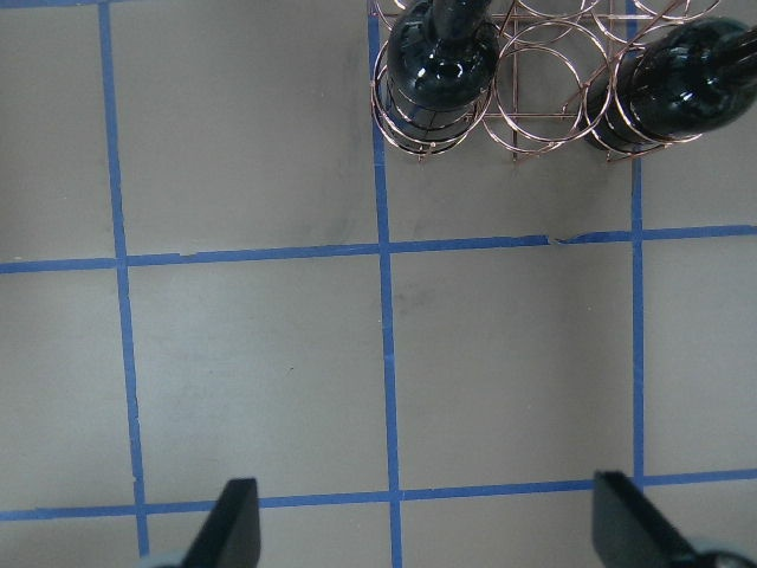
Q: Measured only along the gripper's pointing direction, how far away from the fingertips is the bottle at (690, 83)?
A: ~192mm
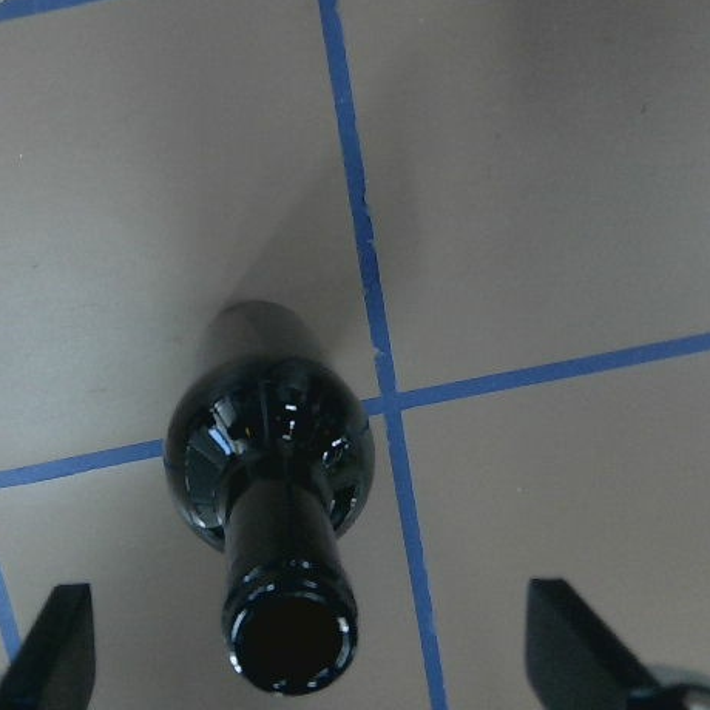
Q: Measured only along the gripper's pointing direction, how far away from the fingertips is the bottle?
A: ~55mm
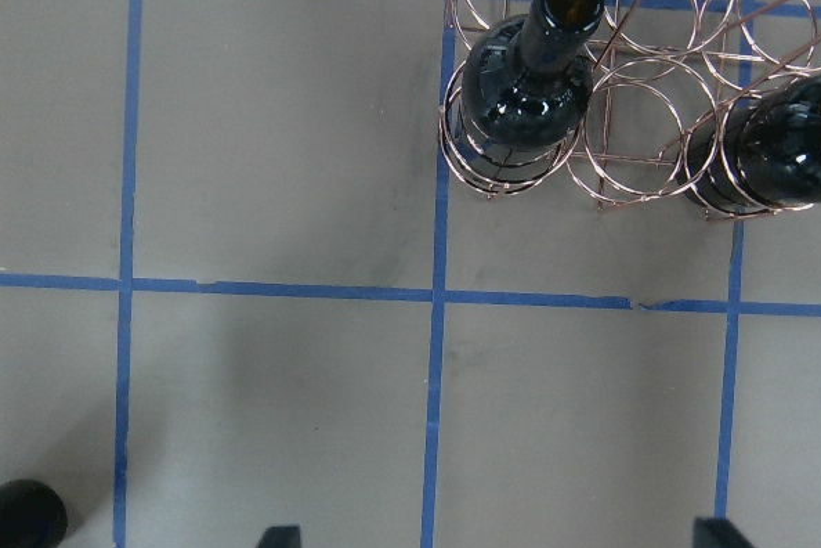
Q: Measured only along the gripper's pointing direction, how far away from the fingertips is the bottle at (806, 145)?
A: ~200mm
